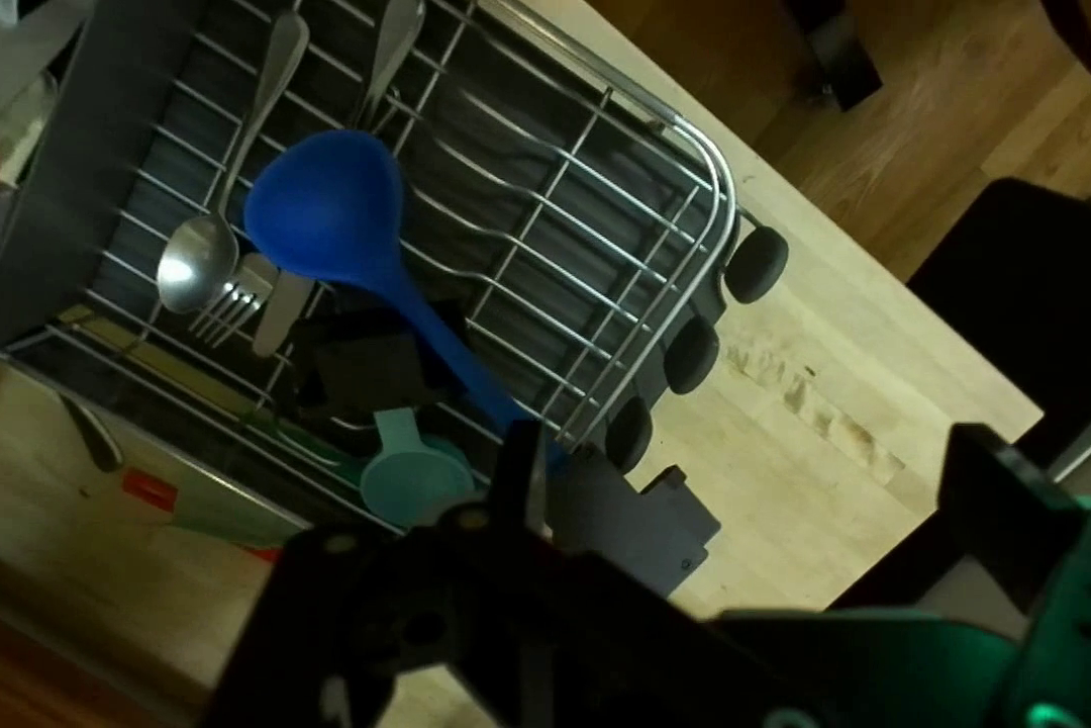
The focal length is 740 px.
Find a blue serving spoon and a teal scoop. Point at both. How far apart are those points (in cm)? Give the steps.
Blue serving spoon: at (336, 208), depth ≈ 38.6 cm
Teal scoop: at (417, 485), depth ≈ 47.5 cm
Gap across the image ≈ 16.0 cm
Depth gap = 47.5 − 38.6 = 8.9 cm
Total distance = √(gap across the image² + depth gap²) = √(16.0² + 8.9²) = 18.3 cm
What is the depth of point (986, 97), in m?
1.286
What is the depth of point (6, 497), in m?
0.599
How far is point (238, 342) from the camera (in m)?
0.494
